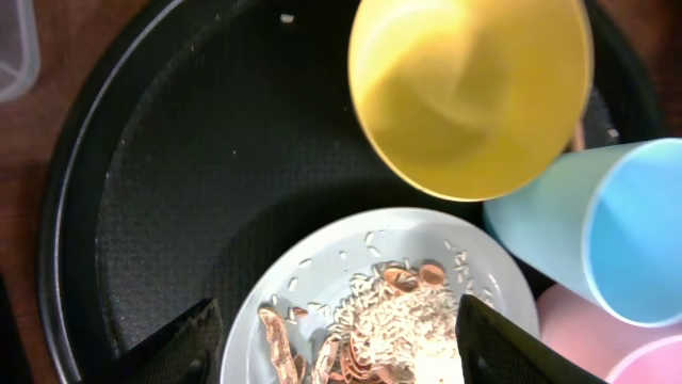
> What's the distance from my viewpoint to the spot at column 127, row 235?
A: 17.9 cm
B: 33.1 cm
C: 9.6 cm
A
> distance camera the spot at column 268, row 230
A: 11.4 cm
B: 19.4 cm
B
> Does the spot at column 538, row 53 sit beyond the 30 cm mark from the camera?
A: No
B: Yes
A
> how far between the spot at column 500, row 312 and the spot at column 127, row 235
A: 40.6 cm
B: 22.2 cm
B
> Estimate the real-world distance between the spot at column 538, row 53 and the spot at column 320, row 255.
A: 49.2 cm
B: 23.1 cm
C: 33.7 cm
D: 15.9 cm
D
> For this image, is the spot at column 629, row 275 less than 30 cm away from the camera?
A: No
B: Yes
B
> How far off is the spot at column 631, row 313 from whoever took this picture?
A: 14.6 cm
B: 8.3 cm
A
